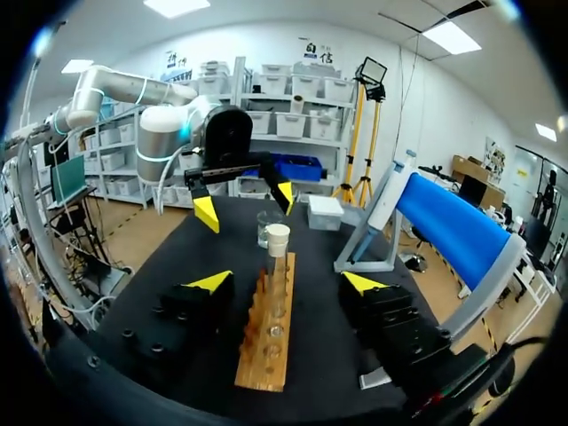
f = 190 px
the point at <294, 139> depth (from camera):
1.7 m
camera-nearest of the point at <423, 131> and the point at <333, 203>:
the point at <333, 203>
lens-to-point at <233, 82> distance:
1.5 m
